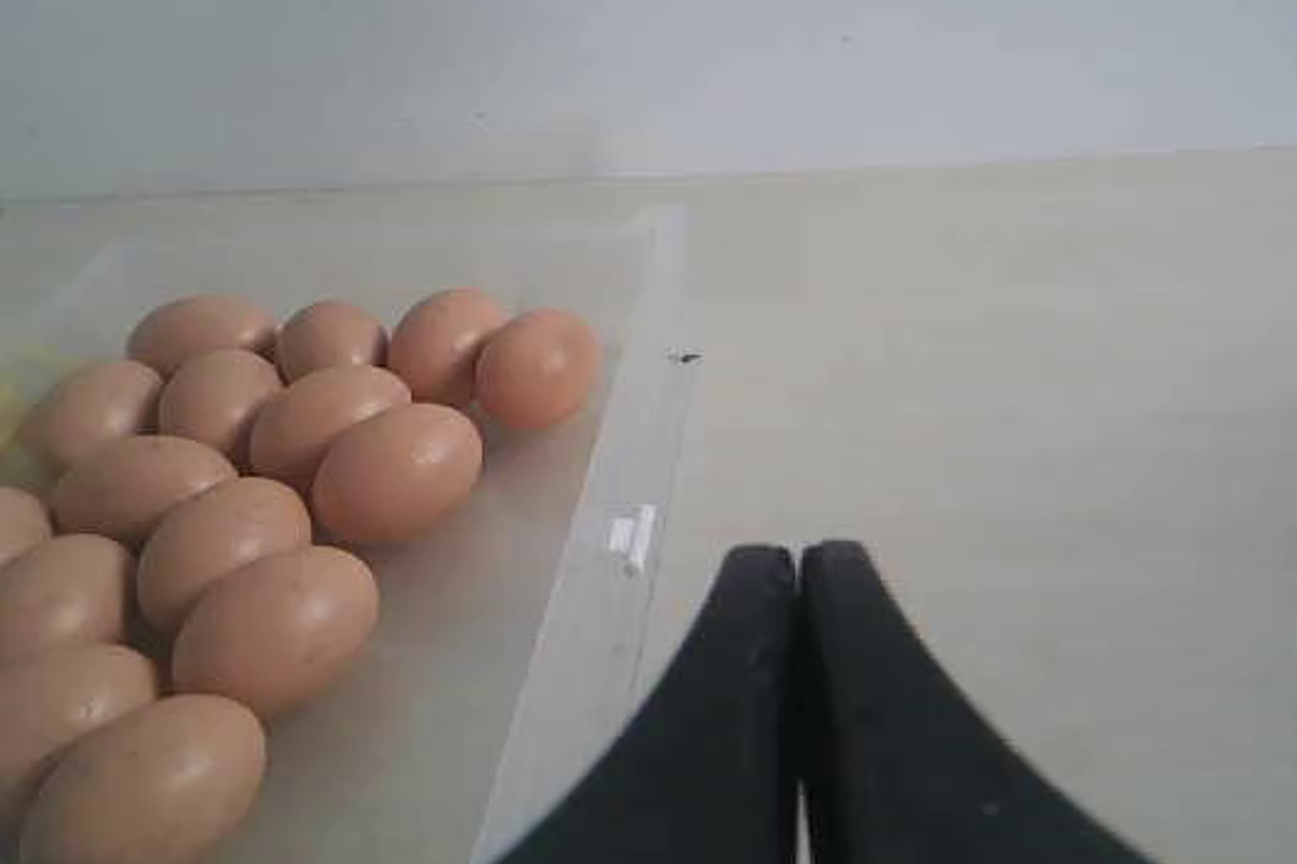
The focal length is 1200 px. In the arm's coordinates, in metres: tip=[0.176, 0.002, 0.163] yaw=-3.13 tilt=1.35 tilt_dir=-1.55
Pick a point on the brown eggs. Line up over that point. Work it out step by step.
Brown eggs: pixel (245, 493)
Spot straight below the gripper: below the image
Offset right in the image ≈ -0.167 m
Offset up in the image ≈ 0.203 m
Image right, in the arm's axes = (cos(yaw), sin(yaw)) = (cos(-3.13), sin(-3.13)) = (-1.000, -0.012)
Image up, in the arm's axes = (-sin(yaw), cos(yaw)) = (0.012, -1.000)
Move = offset right × image right + offset up × image up = -0.167 × (-1.000, -0.012) + 0.203 × (0.012, -1.000) = (0.169, -0.201) m
Goal = tip + move = (0.176, 0.002) + (0.169, -0.201) = (0.345, -0.199) m
Distance to move = √(0.169² + (-0.201)²) = 0.263 m
Lined up before the move (within 0.02 m)? 0.263 ≥ 0.02, so no
